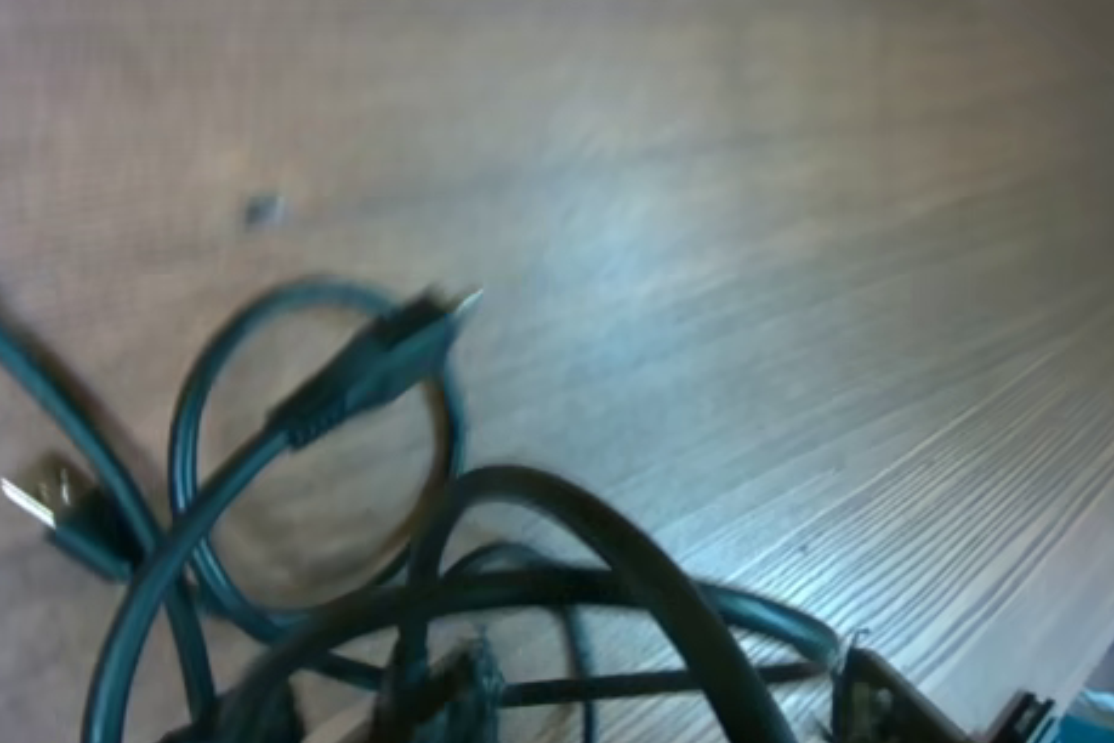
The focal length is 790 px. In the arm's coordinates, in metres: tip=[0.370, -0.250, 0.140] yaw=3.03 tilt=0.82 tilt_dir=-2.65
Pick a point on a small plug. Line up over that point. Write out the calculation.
Small plug: pixel (54, 489)
Where the gripper would land: (670, 681)
Gap right in the image ≈ -0.052 m
Gap up in the image ≈ 0.010 m
Image right, in the arm's axes = (cos(yaw), sin(yaw)) = (cos(3.03), sin(3.03)) = (-0.994, 0.111)
Image up, in the arm's axes = (-sin(yaw), cos(yaw)) = (-0.111, -0.994)
Move = gap right × image right + gap up × image up = -0.052 × (-0.994, 0.111) + 0.010 × (-0.111, -0.994) = (0.051, -0.016) m
Target = tip + move = (0.370, -0.250) + (0.051, -0.016) = (0.421, -0.266) m
Length of the move = √(0.051² + (-0.016)²) = 0.053 m
Already lined up (within 0.02 m)? 0.053 ≥ 0.02, so no
